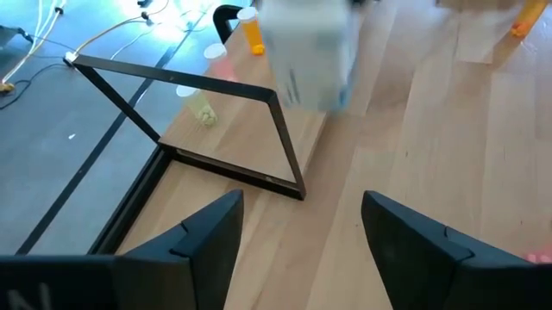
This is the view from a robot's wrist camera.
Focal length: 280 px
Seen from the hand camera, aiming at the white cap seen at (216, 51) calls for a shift up.
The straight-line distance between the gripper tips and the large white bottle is seven centimetres.
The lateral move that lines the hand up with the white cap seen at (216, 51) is nine centimetres left.
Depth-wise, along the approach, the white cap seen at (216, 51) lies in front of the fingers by twenty-six centimetres.
